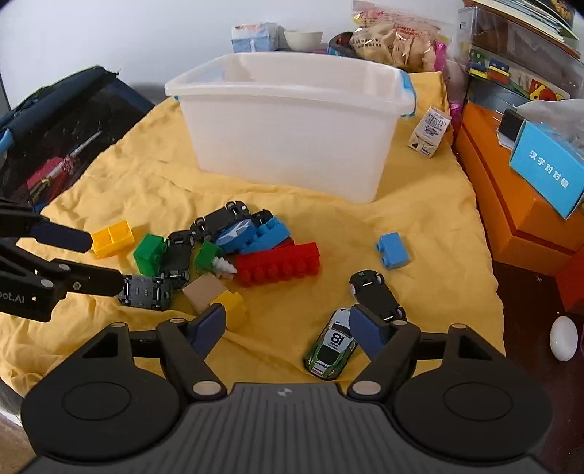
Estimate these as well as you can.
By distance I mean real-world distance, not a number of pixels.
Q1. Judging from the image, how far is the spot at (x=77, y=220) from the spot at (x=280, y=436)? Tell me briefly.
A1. It's about 38.4 centimeters.

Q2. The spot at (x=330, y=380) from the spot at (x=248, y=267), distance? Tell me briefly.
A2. Best guess: 11.4 centimeters.

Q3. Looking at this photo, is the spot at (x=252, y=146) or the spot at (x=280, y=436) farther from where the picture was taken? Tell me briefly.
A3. The spot at (x=252, y=146) lies farther out.

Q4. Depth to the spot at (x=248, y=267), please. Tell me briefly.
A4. Depth: 23.1 centimeters.

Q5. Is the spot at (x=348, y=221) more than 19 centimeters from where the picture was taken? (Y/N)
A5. Y

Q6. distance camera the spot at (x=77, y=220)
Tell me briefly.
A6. I'd say 28.7 centimeters.

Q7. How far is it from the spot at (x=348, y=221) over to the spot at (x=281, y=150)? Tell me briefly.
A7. 10.6 centimeters

